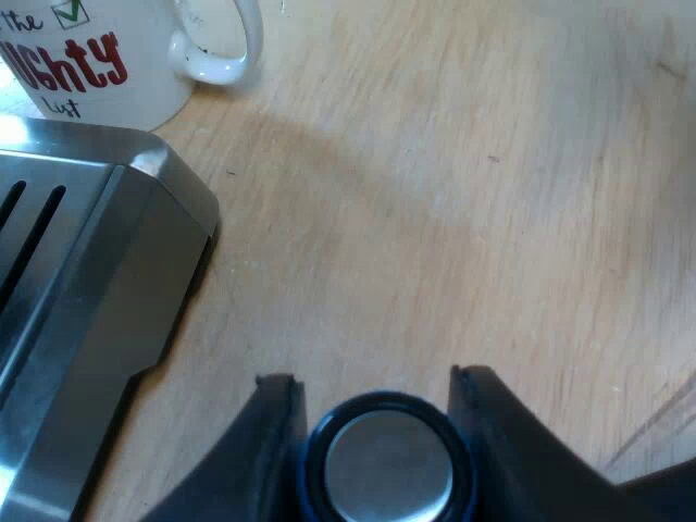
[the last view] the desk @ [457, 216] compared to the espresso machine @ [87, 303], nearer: the espresso machine
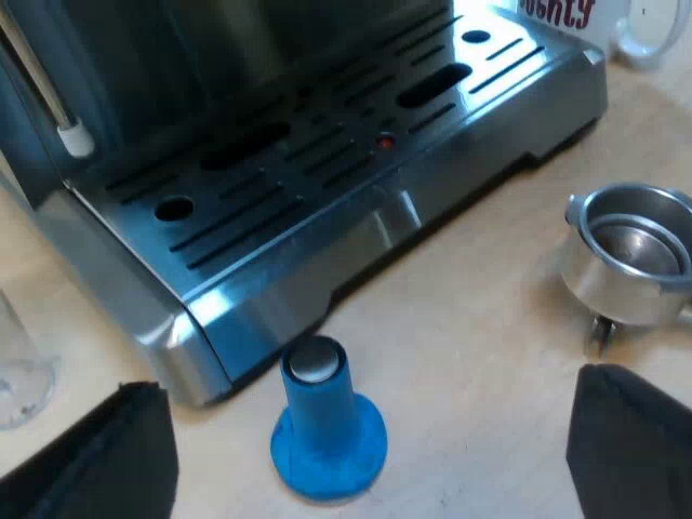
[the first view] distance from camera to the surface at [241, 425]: 96 millimetres
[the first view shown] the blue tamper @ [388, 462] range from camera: 94 millimetres
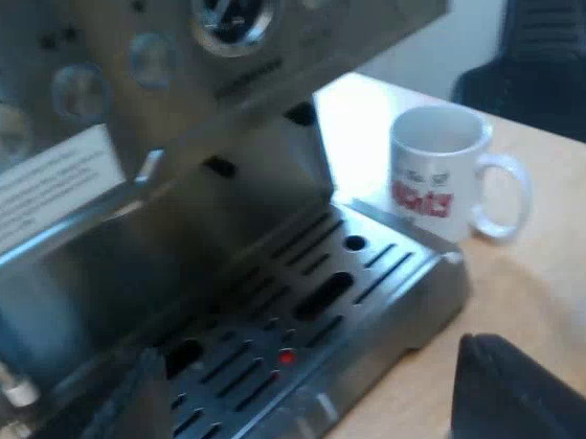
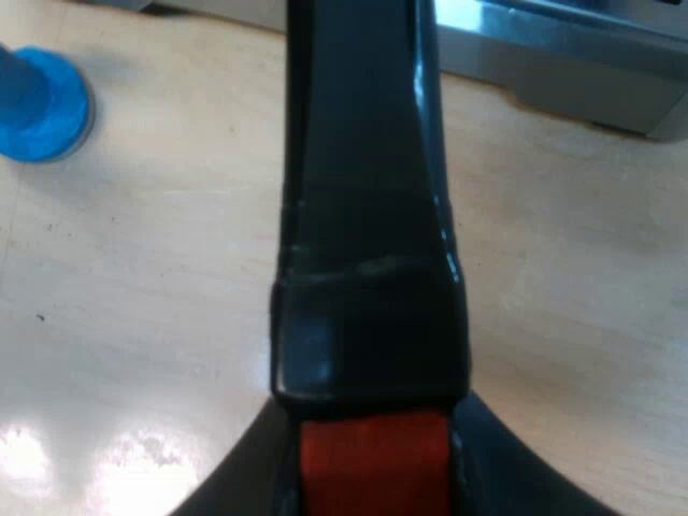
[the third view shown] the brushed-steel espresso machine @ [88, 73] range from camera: 210 millimetres
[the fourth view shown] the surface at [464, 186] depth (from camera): 302 millimetres
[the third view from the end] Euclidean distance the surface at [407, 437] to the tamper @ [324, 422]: 60 millimetres
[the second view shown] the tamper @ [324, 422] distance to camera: 251 millimetres
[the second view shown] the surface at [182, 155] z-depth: 354 millimetres
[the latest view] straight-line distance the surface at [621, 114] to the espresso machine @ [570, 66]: 34 millimetres
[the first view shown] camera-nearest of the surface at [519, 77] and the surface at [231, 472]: the surface at [231, 472]
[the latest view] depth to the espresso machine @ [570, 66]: 257 millimetres
